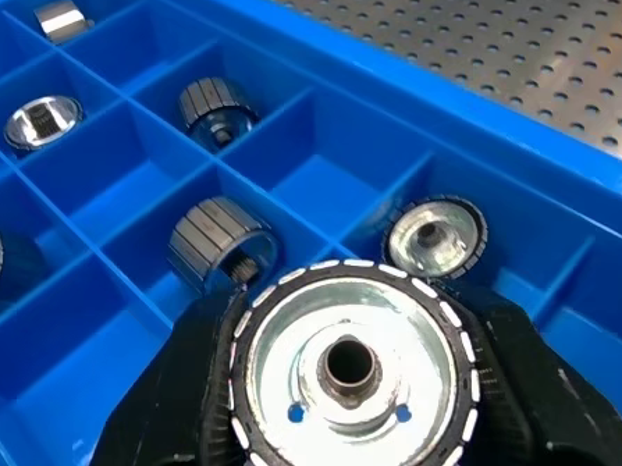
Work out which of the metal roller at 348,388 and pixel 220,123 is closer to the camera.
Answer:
The metal roller at 348,388 is closest.
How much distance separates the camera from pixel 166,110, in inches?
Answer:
That's 9.3 in.
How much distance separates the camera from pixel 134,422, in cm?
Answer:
Approximately 6.6 cm.
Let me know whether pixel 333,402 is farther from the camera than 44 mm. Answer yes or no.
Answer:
Yes
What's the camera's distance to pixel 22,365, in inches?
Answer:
Its depth is about 6.9 in.
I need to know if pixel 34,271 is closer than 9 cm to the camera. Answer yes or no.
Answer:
No
